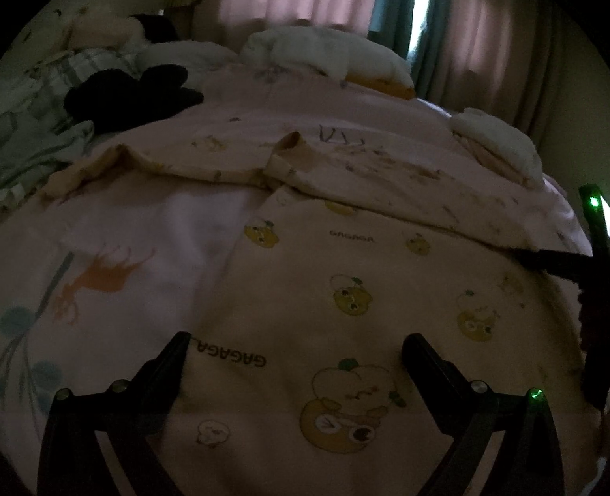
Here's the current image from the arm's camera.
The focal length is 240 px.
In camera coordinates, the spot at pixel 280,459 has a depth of 6.7 cm.
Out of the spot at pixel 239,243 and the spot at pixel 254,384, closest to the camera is the spot at pixel 254,384.
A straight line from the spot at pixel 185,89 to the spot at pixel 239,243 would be 57.7 cm long.
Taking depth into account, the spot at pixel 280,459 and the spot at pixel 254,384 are 3.4 cm apart.
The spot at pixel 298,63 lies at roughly 53.1 cm from the camera.
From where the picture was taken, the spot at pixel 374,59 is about 56.6 cm away.
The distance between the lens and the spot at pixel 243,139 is 30.8 cm.
